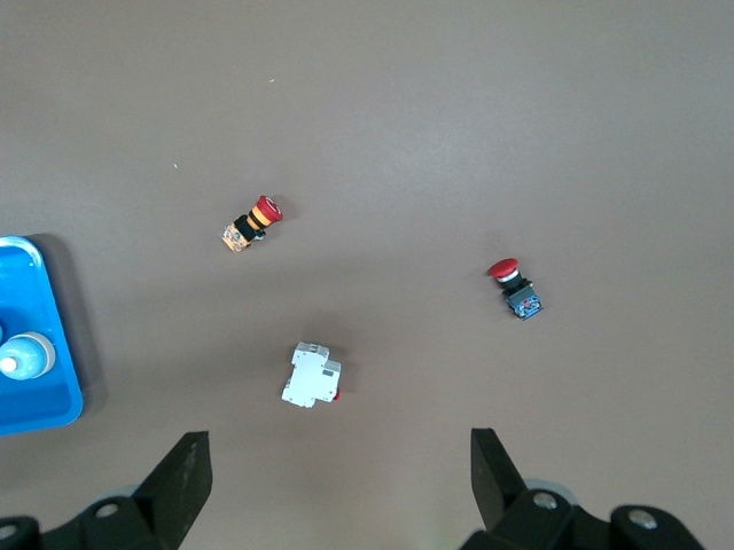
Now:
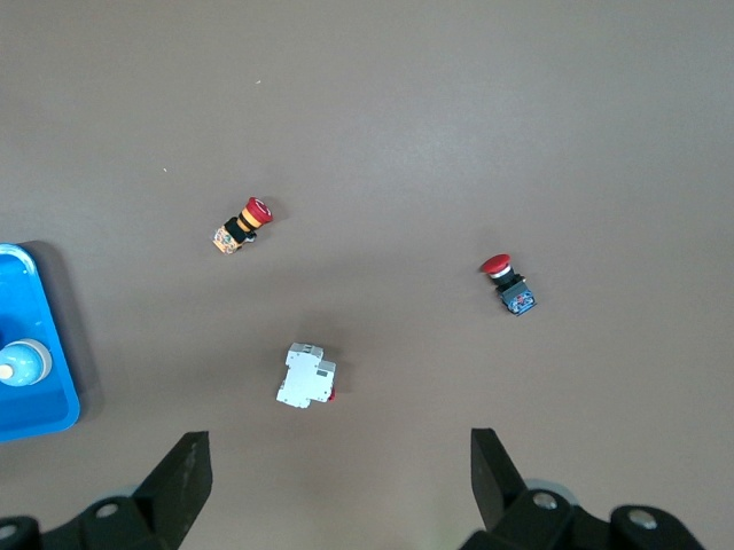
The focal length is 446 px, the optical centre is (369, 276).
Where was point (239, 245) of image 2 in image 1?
[248, 243]
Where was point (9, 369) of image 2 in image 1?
[13, 362]
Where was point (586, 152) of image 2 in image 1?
[595, 159]
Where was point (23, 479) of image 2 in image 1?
[23, 473]
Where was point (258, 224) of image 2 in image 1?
[268, 222]
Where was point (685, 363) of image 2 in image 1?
[686, 370]
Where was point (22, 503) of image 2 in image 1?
[23, 500]
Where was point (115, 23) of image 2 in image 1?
[129, 18]
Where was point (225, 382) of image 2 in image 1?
[230, 379]
